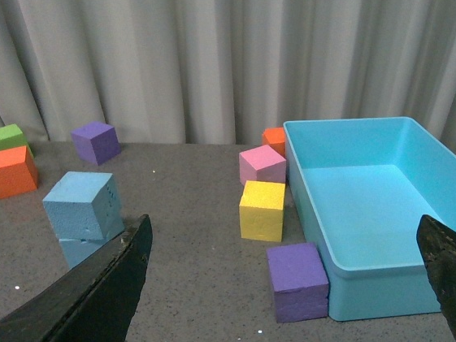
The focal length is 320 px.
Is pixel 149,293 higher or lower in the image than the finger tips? Lower
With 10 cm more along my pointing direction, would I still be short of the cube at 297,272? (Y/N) Y
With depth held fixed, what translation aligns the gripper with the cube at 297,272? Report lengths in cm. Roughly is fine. Right by 4 cm, down by 22 cm
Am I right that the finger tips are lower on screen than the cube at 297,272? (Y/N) N
